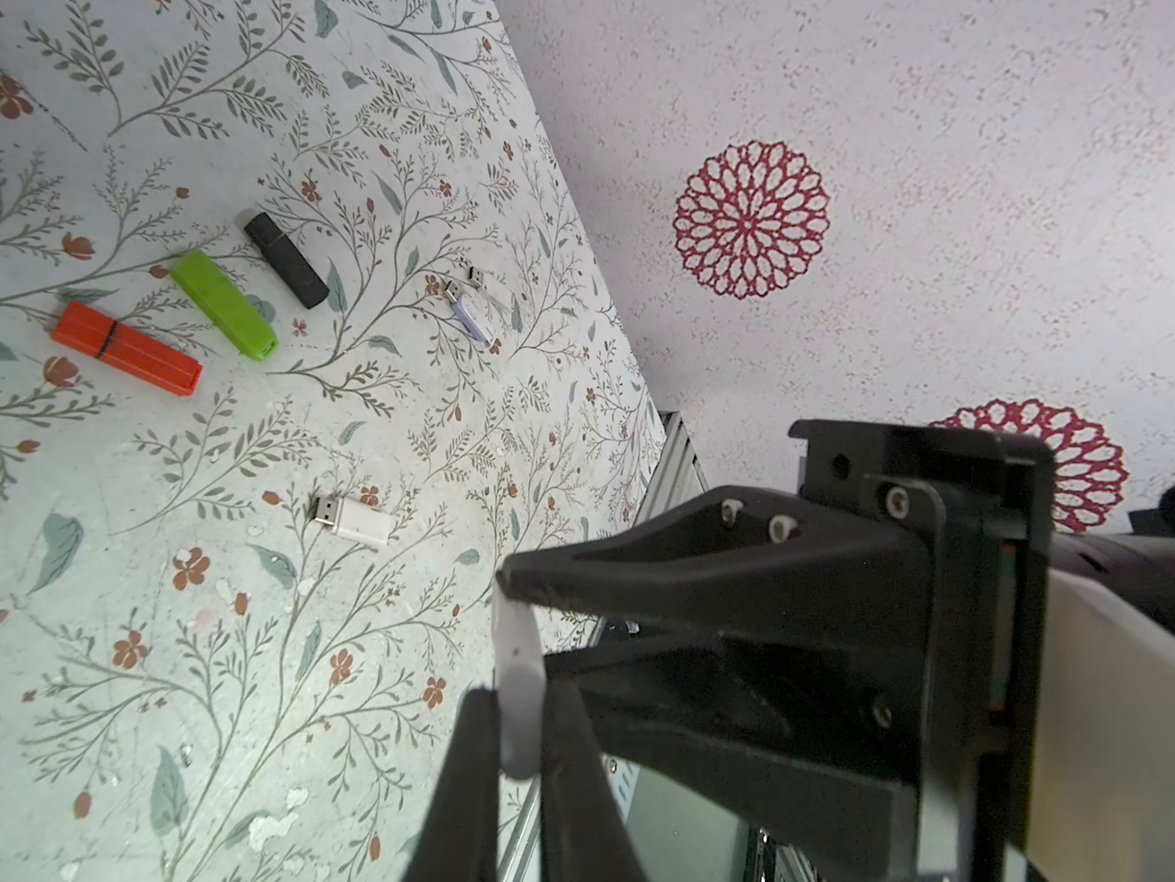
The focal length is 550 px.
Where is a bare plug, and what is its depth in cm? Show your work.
Pixel: (354, 520)
Edges: (311, 507), (391, 532)
Size in pixels = √((391 - 311)² + (532 - 507)²) = 84 px
Real size ≈ 4.9 cm
Distance from the camera = focal length × real size / size in pixels = 550 × 4.9 / 84 = 32.1 cm
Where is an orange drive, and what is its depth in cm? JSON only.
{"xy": [128, 349], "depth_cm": 23.6}
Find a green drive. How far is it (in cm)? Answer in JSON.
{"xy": [224, 306], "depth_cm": 26.9}
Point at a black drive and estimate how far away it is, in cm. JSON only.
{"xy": [284, 258], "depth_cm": 30.1}
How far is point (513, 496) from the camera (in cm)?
43.3
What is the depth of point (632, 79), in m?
0.640
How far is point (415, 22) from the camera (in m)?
0.448
